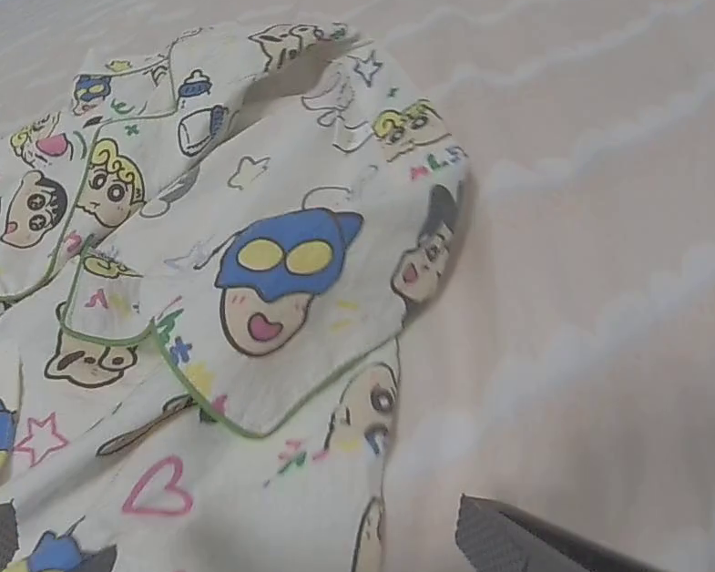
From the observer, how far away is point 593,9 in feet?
1.057

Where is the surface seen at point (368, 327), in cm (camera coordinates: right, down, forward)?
(0.4, 1.4, 16.2)

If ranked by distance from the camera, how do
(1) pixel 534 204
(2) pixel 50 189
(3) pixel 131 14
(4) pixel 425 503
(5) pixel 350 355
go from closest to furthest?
1. (4) pixel 425 503
2. (5) pixel 350 355
3. (1) pixel 534 204
4. (2) pixel 50 189
5. (3) pixel 131 14

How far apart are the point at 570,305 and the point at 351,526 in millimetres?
111

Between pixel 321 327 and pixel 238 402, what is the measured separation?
36mm

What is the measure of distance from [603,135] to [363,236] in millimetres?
159

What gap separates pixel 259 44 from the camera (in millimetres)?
239

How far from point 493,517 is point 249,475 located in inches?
2.94

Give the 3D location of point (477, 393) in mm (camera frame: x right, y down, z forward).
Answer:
(40, 35, 157)

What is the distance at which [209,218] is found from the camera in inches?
8.06

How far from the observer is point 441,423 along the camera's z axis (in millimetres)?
152

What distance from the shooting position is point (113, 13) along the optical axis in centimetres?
47.2

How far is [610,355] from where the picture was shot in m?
0.164

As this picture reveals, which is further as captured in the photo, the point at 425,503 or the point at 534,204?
the point at 534,204

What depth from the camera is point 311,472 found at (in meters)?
0.136

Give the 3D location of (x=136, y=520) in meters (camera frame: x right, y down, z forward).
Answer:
(-0.063, 0.072, 0.123)

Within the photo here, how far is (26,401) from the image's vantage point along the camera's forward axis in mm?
155

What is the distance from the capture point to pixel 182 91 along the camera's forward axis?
0.234 metres

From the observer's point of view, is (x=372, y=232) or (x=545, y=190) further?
(x=545, y=190)

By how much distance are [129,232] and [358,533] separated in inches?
6.35

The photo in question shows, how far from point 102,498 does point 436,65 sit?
0.284 metres

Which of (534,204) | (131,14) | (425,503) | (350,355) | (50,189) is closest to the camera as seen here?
(425,503)
